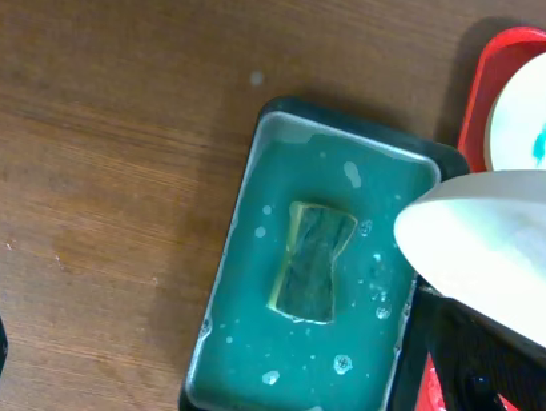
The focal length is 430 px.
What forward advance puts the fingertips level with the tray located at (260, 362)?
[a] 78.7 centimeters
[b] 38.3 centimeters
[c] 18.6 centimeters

c

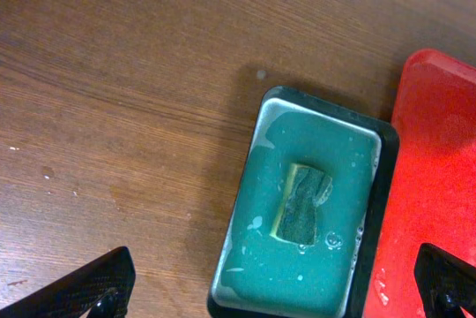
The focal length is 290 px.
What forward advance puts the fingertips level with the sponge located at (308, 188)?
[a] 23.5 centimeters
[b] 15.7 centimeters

a

